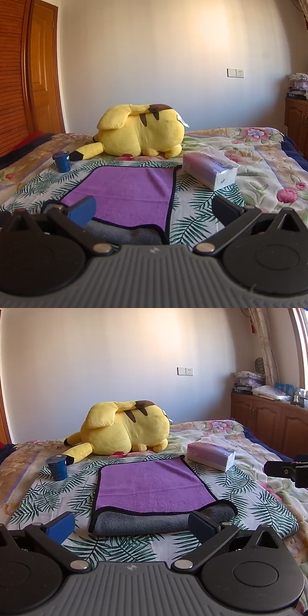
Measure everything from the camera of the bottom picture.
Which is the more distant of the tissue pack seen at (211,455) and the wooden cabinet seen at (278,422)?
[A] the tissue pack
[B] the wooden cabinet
B

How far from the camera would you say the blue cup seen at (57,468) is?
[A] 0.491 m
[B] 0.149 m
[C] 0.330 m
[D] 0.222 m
A

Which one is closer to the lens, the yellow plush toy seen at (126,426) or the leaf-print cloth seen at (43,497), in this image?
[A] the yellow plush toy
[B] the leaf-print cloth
B

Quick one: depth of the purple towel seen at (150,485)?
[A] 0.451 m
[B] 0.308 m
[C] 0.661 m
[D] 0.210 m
A

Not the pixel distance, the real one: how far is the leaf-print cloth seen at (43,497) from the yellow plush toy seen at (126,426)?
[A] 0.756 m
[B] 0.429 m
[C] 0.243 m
B

